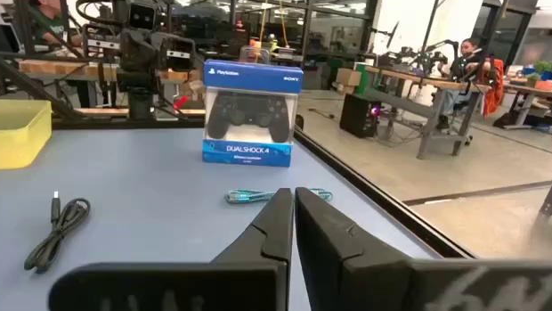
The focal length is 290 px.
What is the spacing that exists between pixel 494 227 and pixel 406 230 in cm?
204.7

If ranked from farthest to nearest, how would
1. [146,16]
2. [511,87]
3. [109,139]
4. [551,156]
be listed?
[511,87] → [551,156] → [109,139] → [146,16]

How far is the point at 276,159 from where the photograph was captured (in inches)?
21.73

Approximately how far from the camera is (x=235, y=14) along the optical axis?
429.3 centimetres

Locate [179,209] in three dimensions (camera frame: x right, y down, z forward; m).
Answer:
(-0.132, 0.074, 0.392)

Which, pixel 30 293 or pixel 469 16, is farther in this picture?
pixel 469 16

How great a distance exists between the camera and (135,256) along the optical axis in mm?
305

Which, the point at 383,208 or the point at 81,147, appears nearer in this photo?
the point at 383,208

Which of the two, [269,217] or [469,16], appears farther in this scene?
[469,16]

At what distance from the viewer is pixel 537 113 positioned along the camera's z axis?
464.8cm

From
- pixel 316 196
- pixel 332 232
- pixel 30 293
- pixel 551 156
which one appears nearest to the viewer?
pixel 332 232

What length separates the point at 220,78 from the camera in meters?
0.49

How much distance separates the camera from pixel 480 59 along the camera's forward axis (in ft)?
10.38

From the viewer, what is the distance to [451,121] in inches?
130.22

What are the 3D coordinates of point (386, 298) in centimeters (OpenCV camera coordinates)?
(1.7, 2.1, 4.3)

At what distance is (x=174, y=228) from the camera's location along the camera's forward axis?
35.5cm

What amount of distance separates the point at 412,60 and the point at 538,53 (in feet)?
9.97

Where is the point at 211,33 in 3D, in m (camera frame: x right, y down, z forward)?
(-0.884, -1.673, 3.913)

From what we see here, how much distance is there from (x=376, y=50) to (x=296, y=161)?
4.09 meters

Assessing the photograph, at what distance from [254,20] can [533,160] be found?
4.10 meters

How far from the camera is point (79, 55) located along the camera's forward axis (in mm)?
1527

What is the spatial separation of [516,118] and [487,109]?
0.90 m

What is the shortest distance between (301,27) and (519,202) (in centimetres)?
381.5
